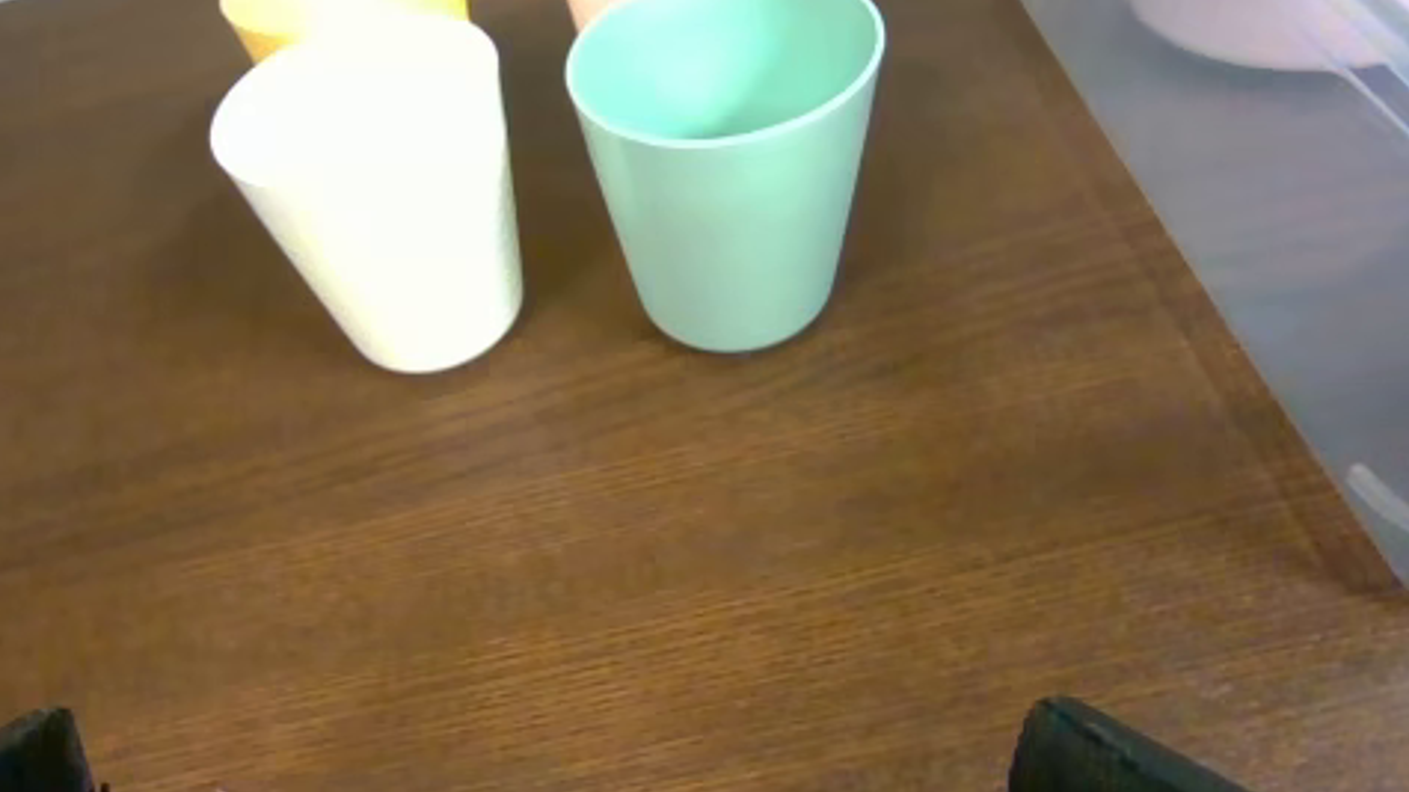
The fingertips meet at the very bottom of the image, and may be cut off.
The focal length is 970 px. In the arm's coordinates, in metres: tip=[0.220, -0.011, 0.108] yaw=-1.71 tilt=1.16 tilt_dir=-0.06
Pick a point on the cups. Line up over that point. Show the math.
Cups: pixel (725, 152)
Where the gripper would land: below the picture
Gap right in the picture ≈ 0.029 m
Gap up in the picture ≈ 0.145 m
Picture right, in the arm's axes = (cos(yaw), sin(yaw)) = (cos(-1.71), sin(-1.71)) = (-0.139, -0.990)
Picture up, in the arm's axes = (-sin(yaw), cos(yaw)) = (0.990, -0.139)
Move = gap right × picture right + gap up × picture up = 0.029 × (-0.139, -0.990) + 0.145 × (0.990, -0.139) = (0.140, -0.049) m
New position = tip + move = (0.220, -0.011) + (0.140, -0.049) = (0.360, -0.060) m
Distance to move = √(0.140² + (-0.049)²) = 0.148 m
Already lined up (within 0.02 m)? 0.148 ≥ 0.02, so no
